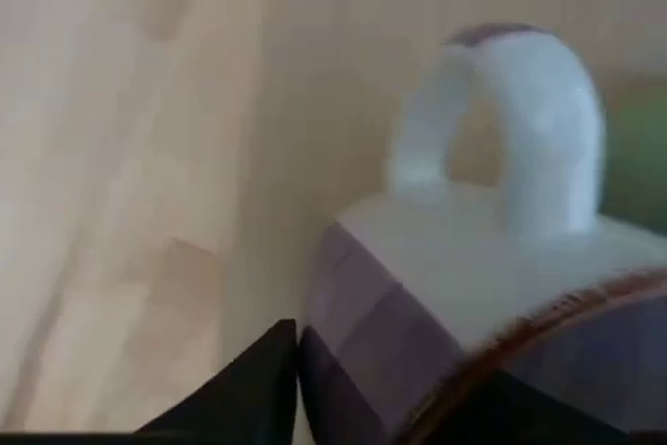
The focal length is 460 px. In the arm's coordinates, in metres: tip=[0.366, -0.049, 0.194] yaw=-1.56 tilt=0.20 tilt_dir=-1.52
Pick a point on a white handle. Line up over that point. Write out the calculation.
White handle: at (558, 188)
Where the gripper would land: (352, 333)
Gap right in the picture ~ 0.032 m
Gap up in the picture ~ 0.038 m
Picture right, in the arm's axes = (cos(yaw), sin(yaw)) = (cos(-1.56), sin(-1.56)) = (0.011, -1.000)
Picture up, in the arm's axes = (-sin(yaw), cos(yaw)) = (1.000, 0.011)
Move = gap right * picture right + gap up * picture up = 0.032 * (0.011, -1.000) + 0.038 * (1.000, 0.011) = (0.038, -0.032) m
Goal = tip + move = (0.366, -0.049) + (0.038, -0.032) = (0.404, -0.081) m
Length of the move = sqrt(0.038**2 + (-0.032)**2) = 0.050 m
Lined up before moving (within 0.02 m)? 0.050 >= 0.02, so no
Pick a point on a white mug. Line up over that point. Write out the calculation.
White mug: at (479, 281)
Where the gripper would land: (352, 333)
Gap right in the picture ~ 0.014 m
Gap up in the picture ~ 0.024 m
Picture right, in the arm's axes = (cos(yaw), sin(yaw)) = (cos(-1.56), sin(-1.56)) = (0.011, -1.000)
Picture up, in the arm's axes = (-sin(yaw), cos(yaw)) = (1.000, 0.011)
Move = gap right * picture right + gap up * picture up = 0.014 * (0.011, -1.000) + 0.024 * (1.000, 0.011) = (0.024, -0.014) m
Goal = tip + move = (0.366, -0.049) + (0.024, -0.014) = (0.390, -0.063) m
Length of the move = sqrt(0.024**2 + (-0.014)**2) = 0.028 m
Lined up before moving (within 0.02 m)? 0.028 >= 0.02, so no
